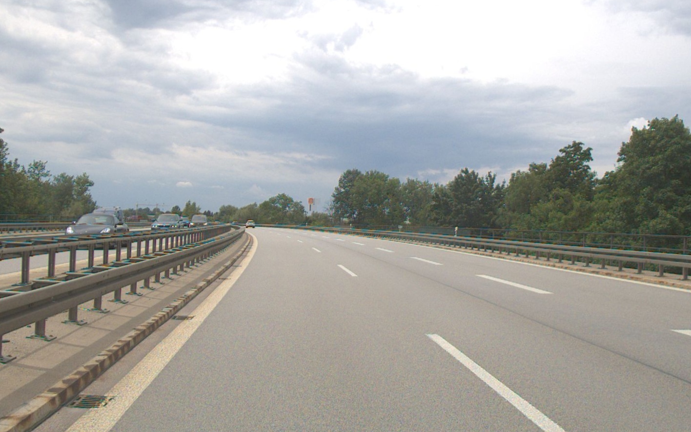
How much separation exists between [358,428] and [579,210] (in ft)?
180

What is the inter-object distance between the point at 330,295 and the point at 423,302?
7.23 feet

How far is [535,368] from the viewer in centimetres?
811

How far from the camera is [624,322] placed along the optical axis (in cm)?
1204

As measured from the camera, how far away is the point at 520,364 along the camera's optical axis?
8.26 metres

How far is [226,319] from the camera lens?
11.8 m

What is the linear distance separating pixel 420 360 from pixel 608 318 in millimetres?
5176

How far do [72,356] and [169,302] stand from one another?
5.49 m

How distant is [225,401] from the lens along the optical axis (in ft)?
21.2

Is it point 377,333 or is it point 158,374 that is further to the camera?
point 377,333

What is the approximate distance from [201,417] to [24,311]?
210cm

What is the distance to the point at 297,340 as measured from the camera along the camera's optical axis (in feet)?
32.5

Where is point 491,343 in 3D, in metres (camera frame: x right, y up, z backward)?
(1.79, -1.50, -9.77)

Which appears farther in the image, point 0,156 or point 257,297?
point 0,156

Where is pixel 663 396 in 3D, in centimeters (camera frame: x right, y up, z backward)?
(276, -149, -695)

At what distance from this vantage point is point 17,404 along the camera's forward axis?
5.79 m

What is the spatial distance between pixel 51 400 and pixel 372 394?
8.63 ft

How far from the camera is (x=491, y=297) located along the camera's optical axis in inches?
623

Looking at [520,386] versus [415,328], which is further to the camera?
[415,328]

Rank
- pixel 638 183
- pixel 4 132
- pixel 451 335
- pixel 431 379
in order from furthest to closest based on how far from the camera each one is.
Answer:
pixel 4 132, pixel 638 183, pixel 451 335, pixel 431 379

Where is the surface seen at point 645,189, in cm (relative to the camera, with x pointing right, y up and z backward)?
(1901, 161, -5068)

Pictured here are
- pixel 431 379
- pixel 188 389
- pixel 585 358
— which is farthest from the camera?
pixel 585 358

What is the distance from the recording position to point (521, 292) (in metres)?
17.1
